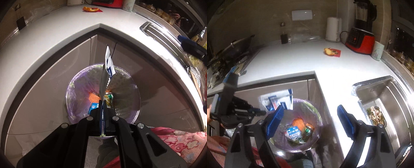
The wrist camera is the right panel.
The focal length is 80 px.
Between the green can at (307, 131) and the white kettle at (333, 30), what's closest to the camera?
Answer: the green can
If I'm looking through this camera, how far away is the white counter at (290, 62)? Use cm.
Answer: ~38.2 centimeters
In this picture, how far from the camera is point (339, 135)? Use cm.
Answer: ~14.9 centimeters
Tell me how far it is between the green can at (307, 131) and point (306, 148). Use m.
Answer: ~0.179 meters
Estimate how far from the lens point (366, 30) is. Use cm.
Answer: ~36.4 centimeters
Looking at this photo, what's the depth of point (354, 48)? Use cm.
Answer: ~48.1 centimeters
